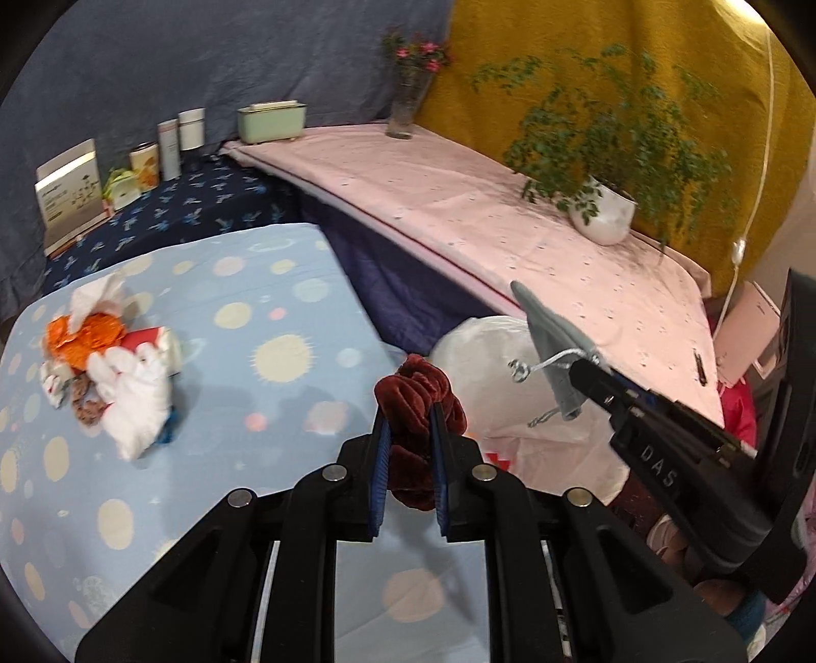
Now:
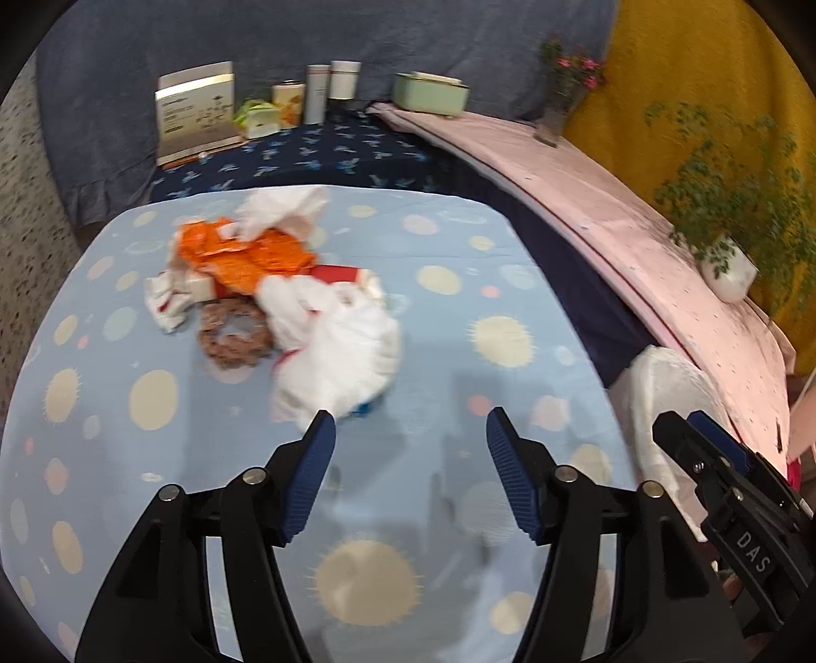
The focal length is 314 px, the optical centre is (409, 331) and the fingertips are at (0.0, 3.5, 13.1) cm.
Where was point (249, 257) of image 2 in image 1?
[80, 342]
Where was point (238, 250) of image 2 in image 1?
[72, 340]
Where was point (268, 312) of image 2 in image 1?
[94, 381]
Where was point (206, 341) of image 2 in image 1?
[76, 408]
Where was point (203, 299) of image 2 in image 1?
[70, 377]
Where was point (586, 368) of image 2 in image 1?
[376, 364]
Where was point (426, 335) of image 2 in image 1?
[216, 369]
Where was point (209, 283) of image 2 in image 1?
[67, 366]
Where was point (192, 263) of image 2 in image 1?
[54, 354]
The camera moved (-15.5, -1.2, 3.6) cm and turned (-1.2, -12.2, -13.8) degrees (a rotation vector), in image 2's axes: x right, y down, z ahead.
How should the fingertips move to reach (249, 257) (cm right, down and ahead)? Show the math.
In image 1: (80, 342)
Lens distortion: too large to triangulate
Depth by eye ~ 20.5 cm
Right of the camera ~ -11.8 cm
Down from the camera ~ -5.4 cm
Offset = (right, down, depth) - fingertips = (-11.8, -5.4, 20.5) - (0.0, 3.5, 13.1) = (-11.8, -8.9, 7.4) cm
If I closed now, would that point be between the fingertips? no
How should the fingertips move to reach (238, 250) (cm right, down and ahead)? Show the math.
In image 1: (72, 340)
Lens distortion: too large to triangulate
Depth by eye ~ 19.7 cm
Right of the camera ~ -12.3 cm
Down from the camera ~ -5.8 cm
Offset = (right, down, depth) - fingertips = (-12.3, -5.8, 19.7) - (0.0, 3.5, 13.1) = (-12.3, -9.3, 6.6) cm
If I closed now, would that point be between the fingertips? no
